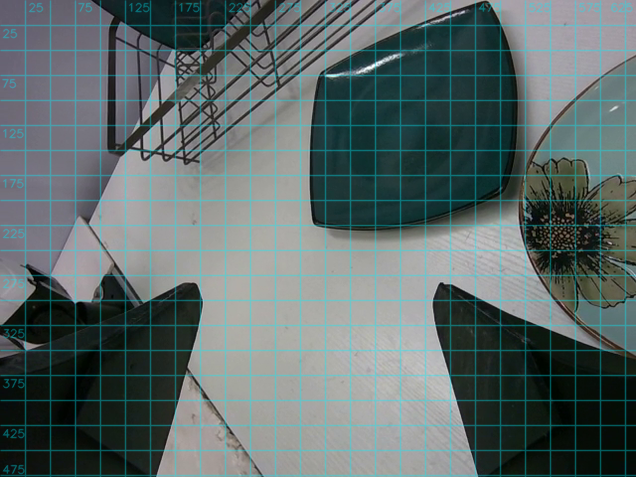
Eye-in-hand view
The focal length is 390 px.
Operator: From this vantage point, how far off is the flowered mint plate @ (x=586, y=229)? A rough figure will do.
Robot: 25 cm.
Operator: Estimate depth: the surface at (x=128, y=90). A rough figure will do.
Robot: 67 cm.
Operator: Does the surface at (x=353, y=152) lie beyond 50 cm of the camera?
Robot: No.
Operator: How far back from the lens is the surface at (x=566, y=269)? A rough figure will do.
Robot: 24 cm.
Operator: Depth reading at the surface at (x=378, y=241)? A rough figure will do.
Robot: 34 cm.
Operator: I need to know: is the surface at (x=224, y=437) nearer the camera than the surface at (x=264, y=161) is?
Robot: Yes.
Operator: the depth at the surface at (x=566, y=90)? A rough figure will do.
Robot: 28 cm.
